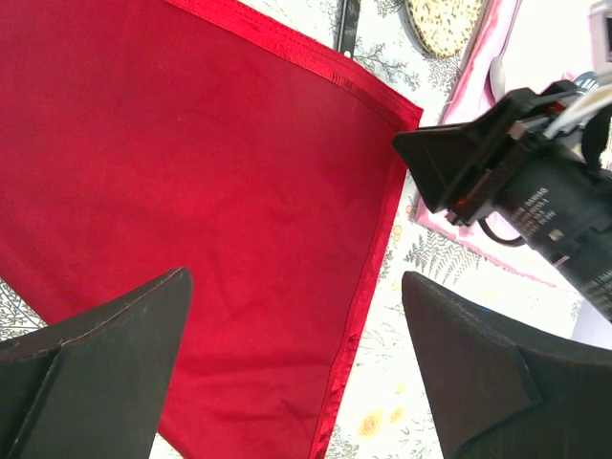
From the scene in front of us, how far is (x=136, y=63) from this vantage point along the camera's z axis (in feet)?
0.714

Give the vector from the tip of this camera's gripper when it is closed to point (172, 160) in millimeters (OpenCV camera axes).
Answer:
(-80, -65, 92)

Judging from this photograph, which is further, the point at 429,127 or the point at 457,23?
the point at 457,23

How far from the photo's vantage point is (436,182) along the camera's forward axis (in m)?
0.287

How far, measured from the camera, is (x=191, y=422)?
292 mm

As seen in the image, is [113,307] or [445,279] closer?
[113,307]

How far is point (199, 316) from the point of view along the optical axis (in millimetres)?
274

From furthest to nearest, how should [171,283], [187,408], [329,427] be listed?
[329,427], [187,408], [171,283]

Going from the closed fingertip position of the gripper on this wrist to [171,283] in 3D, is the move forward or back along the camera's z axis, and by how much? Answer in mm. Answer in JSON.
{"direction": "back", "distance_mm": 22}

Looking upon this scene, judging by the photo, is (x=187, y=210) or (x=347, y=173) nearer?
(x=187, y=210)

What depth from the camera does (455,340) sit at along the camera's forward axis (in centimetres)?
9.8

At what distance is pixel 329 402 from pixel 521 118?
0.299m

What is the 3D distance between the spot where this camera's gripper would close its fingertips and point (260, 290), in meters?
0.154

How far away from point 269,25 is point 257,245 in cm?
15.5

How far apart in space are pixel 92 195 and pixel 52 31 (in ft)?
0.288

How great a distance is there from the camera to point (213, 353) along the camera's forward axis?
0.944 ft

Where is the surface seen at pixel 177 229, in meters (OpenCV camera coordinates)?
(-0.081, -0.002, 0.252)

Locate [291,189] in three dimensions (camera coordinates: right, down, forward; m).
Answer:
(-0.006, -0.034, 0.293)

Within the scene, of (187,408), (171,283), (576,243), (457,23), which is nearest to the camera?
(171,283)

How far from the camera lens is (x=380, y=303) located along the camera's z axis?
0.381 metres

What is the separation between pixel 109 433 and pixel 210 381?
0.715 ft

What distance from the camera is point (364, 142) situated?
31.9 cm

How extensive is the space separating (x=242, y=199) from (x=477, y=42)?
282 millimetres

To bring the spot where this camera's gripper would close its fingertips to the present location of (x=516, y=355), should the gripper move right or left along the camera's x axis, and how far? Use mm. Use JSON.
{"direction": "right", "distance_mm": 43}

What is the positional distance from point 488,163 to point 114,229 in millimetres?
241

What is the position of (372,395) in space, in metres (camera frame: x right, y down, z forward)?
(0.081, 0.178, 0.409)

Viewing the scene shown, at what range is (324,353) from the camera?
0.353 m
